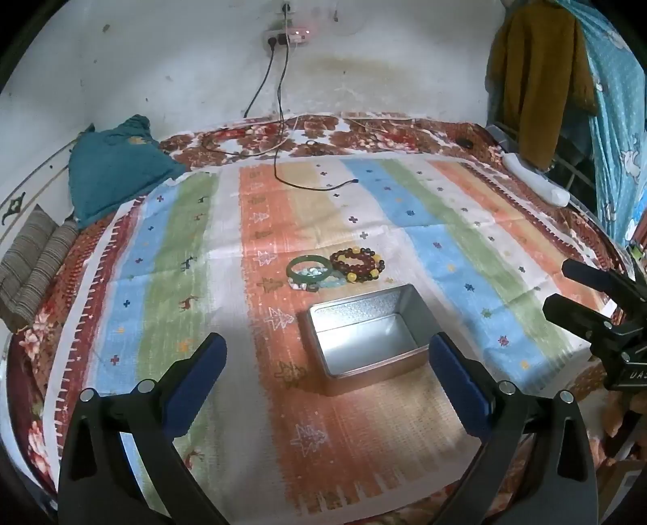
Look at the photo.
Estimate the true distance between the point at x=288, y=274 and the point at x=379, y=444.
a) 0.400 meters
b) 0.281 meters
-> b
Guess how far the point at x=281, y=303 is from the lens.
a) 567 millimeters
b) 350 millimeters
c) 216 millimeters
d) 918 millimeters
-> b
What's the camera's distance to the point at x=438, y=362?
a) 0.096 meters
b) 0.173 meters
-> a
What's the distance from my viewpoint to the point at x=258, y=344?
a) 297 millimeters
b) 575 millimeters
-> a
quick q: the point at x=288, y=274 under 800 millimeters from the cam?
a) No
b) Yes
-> b
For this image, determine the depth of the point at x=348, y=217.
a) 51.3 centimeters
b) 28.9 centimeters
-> a
